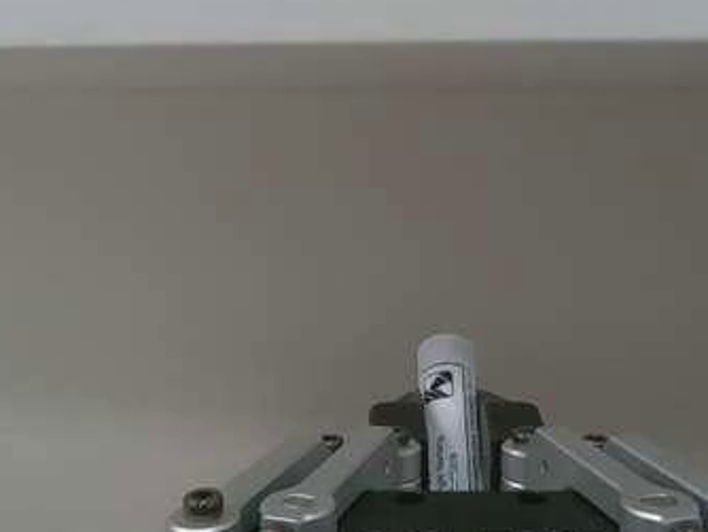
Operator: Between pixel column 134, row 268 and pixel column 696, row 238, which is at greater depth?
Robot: pixel column 134, row 268
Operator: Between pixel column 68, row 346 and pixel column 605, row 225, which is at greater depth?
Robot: pixel column 68, row 346
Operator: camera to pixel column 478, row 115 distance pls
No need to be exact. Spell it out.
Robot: thirty-six centimetres
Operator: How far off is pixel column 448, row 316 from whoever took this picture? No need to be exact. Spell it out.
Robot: thirty-eight centimetres
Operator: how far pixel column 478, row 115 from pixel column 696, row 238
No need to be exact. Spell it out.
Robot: eleven centimetres
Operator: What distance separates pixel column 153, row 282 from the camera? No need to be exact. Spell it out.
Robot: forty-one centimetres
